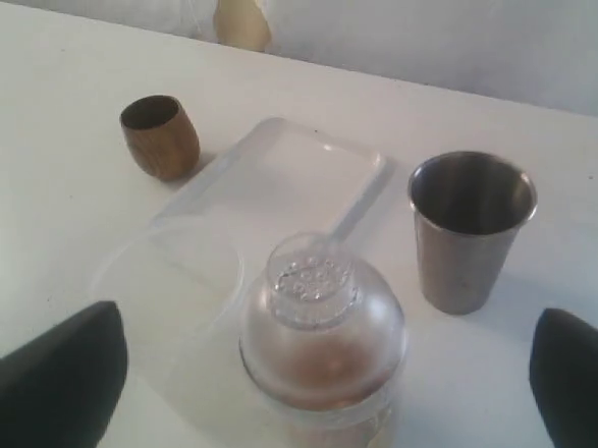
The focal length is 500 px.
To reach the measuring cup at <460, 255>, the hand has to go right.
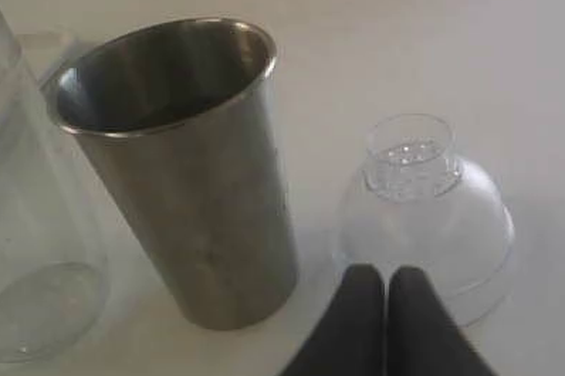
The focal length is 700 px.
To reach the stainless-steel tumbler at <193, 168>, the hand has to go left.
